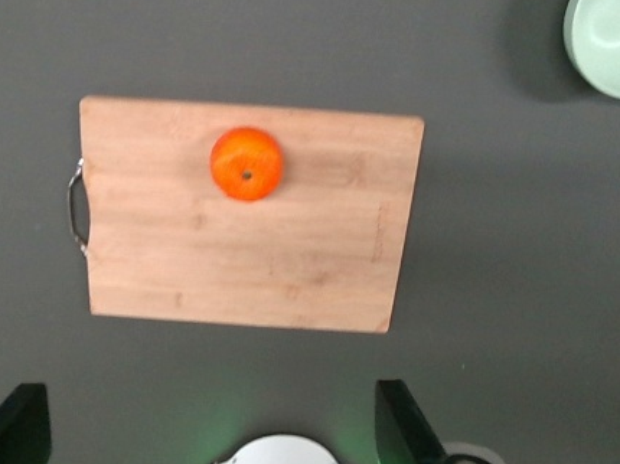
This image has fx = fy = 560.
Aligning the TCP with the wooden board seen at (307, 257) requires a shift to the right.
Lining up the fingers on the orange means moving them 0.8 centimeters right and 7.6 centimeters up.
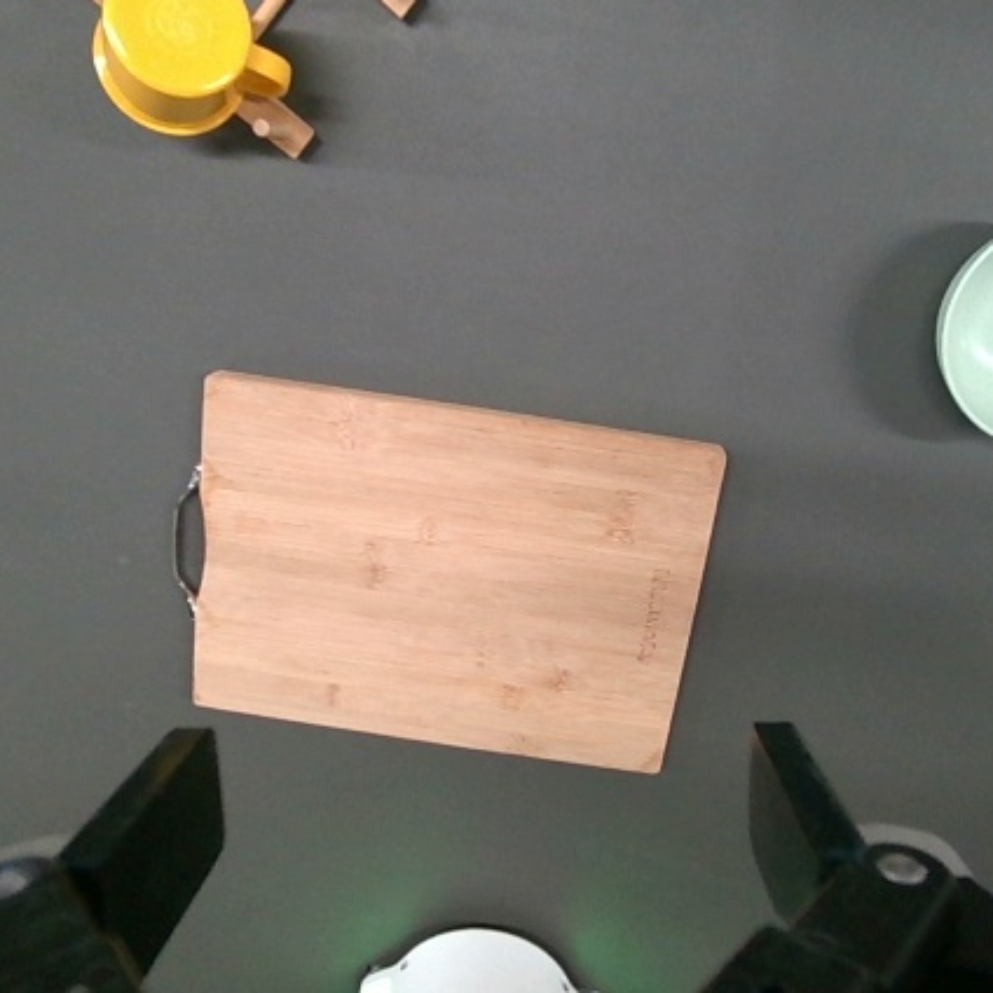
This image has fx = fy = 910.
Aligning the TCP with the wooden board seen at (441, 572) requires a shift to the left.
